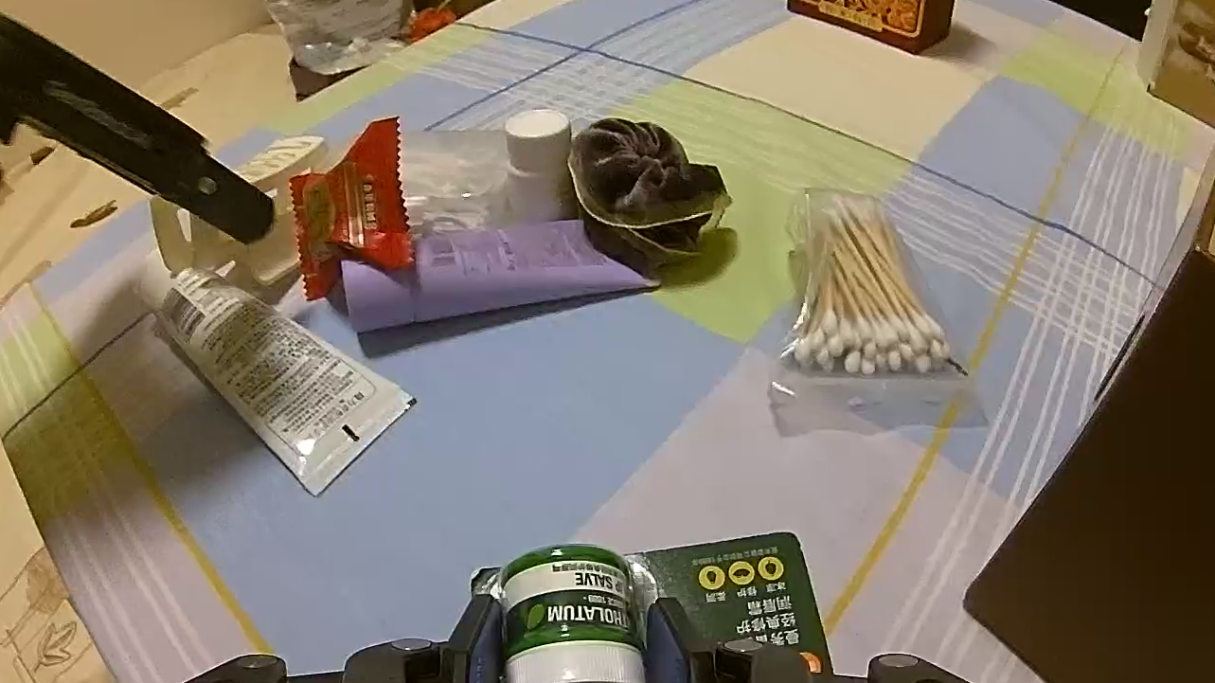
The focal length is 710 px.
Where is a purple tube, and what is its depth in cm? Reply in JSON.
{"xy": [503, 275], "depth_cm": 23.8}
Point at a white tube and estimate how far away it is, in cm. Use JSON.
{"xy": [282, 368], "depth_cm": 22.5}
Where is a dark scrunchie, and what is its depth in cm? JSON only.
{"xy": [639, 178], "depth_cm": 23.2}
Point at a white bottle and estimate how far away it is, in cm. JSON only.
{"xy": [533, 160], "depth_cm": 24.5}
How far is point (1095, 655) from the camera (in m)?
0.13
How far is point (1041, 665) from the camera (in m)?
0.15
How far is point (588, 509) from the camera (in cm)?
19.7
